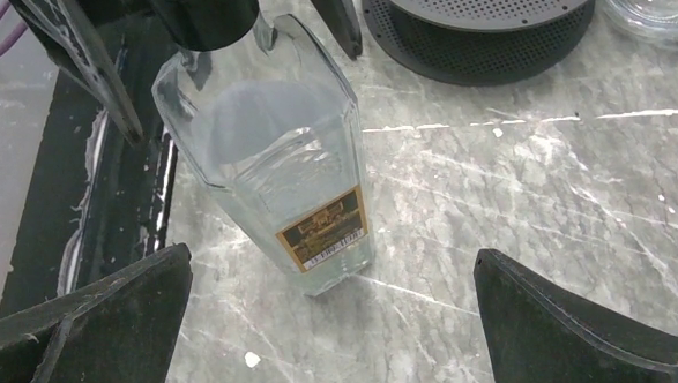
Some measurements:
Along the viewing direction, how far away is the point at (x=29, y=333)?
It's about 8.3cm away.
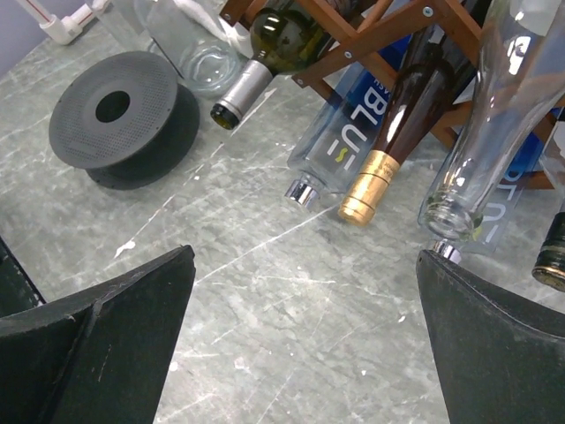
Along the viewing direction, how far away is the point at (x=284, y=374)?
It's about 41.1cm away.
